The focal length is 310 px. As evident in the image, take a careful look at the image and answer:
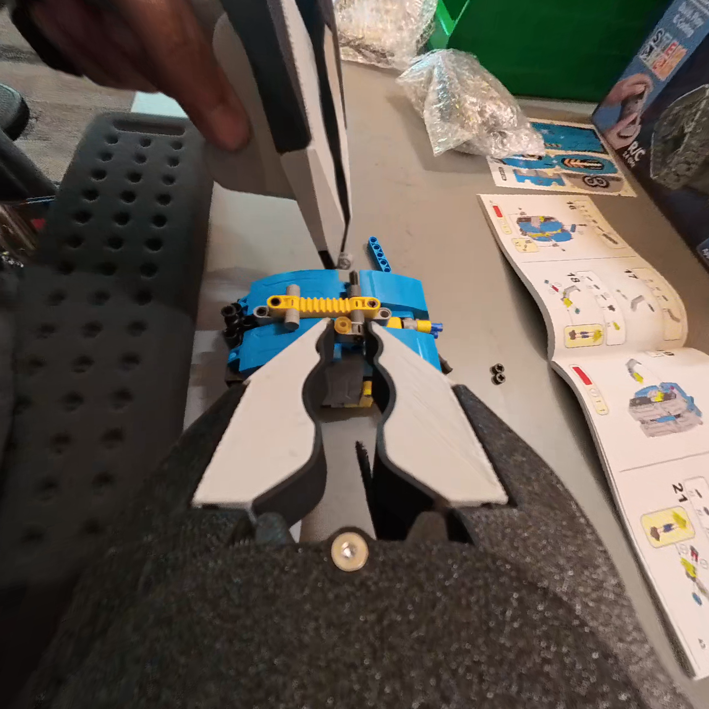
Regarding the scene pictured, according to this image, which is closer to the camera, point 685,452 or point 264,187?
point 264,187

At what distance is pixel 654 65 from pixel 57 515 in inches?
24.29

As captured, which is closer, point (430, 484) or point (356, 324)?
point (430, 484)

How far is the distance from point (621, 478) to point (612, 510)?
0.071 feet

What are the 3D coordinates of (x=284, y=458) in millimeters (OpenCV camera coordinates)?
(-16, 24, 72)

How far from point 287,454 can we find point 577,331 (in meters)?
0.251

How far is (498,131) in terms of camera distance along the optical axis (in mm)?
309

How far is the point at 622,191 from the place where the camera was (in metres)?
0.344

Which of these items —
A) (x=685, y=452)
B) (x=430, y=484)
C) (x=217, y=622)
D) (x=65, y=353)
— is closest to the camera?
(x=217, y=622)

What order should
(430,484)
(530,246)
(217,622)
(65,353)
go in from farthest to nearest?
(530,246)
(65,353)
(430,484)
(217,622)

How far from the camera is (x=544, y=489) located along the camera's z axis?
0.214 ft

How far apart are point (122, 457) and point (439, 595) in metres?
0.170

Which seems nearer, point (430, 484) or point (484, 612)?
point (484, 612)

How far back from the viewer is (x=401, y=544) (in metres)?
0.053

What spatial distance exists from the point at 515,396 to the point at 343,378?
137 mm

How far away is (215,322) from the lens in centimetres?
21.3

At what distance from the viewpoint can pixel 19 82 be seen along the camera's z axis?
133.5 centimetres

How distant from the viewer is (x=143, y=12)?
0.330 ft

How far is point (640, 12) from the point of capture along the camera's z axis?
33.3 centimetres

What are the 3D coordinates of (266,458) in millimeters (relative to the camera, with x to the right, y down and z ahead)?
(-21, 24, 72)

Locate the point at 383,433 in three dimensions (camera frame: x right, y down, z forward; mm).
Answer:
(7, 20, 78)

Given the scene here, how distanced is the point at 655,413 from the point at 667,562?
0.302ft

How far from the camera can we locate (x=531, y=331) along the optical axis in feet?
0.817
